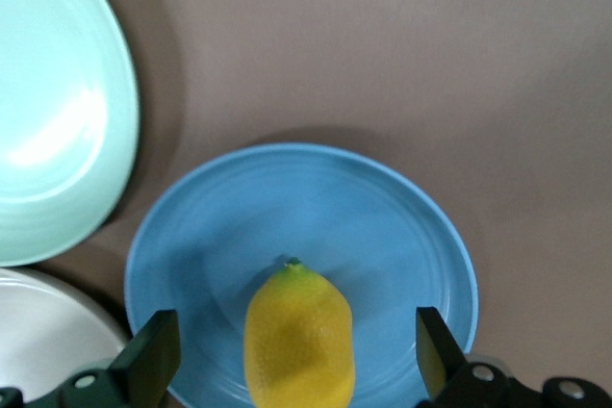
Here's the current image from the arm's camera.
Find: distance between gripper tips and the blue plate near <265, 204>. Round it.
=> My estimate: 8 centimeters.
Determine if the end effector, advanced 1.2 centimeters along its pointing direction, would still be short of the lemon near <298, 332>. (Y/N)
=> Y
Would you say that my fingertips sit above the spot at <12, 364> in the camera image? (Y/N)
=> Y.
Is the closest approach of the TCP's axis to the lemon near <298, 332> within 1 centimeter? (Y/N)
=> N
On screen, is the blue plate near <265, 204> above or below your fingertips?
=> The blue plate near <265, 204> appears above the fingertips in the camera image.
